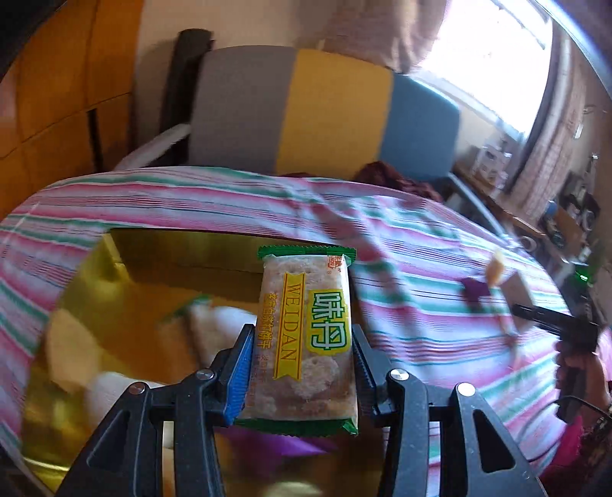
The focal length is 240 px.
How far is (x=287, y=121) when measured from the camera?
745 millimetres

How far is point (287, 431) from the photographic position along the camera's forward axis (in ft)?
0.25

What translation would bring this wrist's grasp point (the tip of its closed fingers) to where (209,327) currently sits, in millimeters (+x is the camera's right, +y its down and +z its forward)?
(-69, 11, 35)

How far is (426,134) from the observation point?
0.75 metres

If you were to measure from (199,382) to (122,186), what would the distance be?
0.46 metres

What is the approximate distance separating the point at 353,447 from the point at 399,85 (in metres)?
1.05

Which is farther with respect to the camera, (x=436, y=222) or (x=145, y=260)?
(x=436, y=222)

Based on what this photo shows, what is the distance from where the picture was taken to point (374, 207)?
0.40m

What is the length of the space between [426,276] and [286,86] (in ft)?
2.62

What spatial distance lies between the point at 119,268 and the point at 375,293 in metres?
0.31

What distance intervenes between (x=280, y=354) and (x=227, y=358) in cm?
2.4

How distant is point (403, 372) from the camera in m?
0.07

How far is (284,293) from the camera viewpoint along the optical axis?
0.12 m

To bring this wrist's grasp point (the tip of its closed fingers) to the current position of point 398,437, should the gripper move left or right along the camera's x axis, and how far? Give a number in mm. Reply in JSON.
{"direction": "right", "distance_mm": 26}

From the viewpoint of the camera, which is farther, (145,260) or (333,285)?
(145,260)

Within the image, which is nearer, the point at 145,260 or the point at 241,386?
the point at 241,386

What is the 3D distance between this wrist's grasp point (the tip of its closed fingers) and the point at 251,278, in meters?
0.13

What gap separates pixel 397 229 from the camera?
38.0 cm

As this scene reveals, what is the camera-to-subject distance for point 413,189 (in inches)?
23.32

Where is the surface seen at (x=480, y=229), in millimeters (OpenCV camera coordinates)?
(490, -103, 497)

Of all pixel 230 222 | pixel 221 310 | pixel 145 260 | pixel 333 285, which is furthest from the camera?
pixel 230 222

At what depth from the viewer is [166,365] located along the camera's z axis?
0.17m

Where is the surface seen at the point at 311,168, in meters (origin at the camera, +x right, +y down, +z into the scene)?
(0.041, -0.382, 0.850)

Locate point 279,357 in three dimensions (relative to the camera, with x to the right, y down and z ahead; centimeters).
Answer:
(-0.9, 3.9, 9.6)

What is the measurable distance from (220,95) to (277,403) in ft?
3.19

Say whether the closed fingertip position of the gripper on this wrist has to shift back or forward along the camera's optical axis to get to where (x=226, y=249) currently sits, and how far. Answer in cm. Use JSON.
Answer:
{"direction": "forward", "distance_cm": 10.2}

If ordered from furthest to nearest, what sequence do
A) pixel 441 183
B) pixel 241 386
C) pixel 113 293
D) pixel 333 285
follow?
1. pixel 441 183
2. pixel 113 293
3. pixel 333 285
4. pixel 241 386
